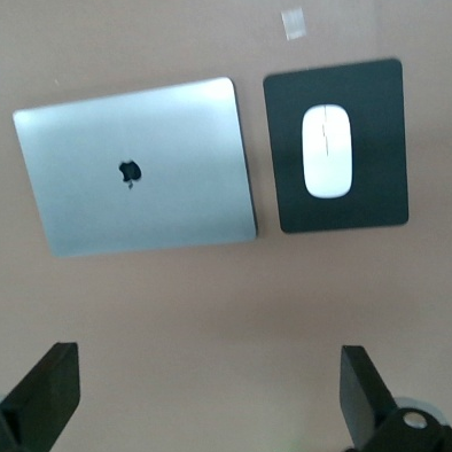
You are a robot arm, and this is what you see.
Q: Could a parallel gripper set to 9 centimeters close around the silver laptop? (Y/N)
A: N.
Q: Do you know how wide the white mouse is? Reply in plain English.
A: It measures about 5.9 centimeters.
Q: What is the true length of the white mouse, not its size in pixels? Reply in plain English.
A: Looks like 11.7 centimeters.
Q: Along the viewing direction, how far away is the white mouse? Reply in plain English.
A: The depth is 54.3 centimeters.
